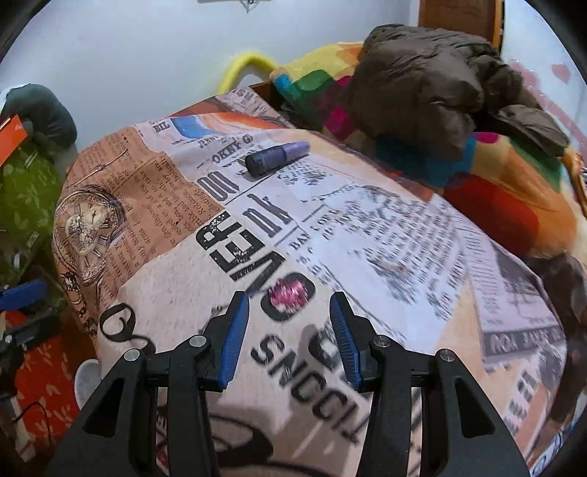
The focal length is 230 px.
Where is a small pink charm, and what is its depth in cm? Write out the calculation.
Pixel: (289, 296)
Edges: (275, 307), (302, 282)
Apparent size = √((302 − 275)² + (307 − 282)²) = 37 px
True size ≈ 2.7 cm
Depth = focal length × true size / apparent size = 230 × 2.7 / 37 = 16.8 cm
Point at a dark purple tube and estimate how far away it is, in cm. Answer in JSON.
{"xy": [276, 158], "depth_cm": 24.4}
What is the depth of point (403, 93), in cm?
19.1
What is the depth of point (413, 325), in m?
0.14
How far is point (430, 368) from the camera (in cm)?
6.2
